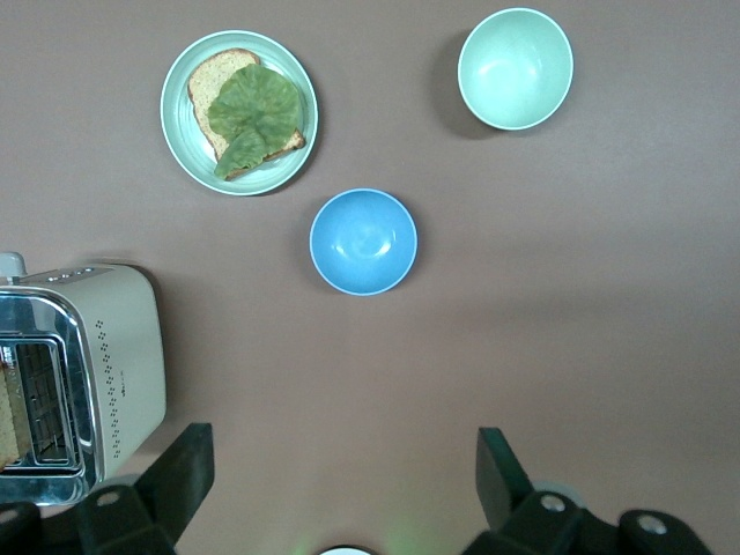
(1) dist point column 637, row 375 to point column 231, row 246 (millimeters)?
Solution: Around 612 mm, point to point.
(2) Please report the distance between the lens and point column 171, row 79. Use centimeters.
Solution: Point column 171, row 79 sits about 56.1 cm away.
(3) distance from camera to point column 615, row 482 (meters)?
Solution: Roughly 0.683 m.
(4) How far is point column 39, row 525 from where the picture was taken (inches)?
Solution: Estimated at 4.0 in.
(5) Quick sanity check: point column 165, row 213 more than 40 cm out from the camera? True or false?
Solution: True.
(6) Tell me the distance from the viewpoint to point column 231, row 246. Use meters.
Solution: I'd estimate 0.622 m.
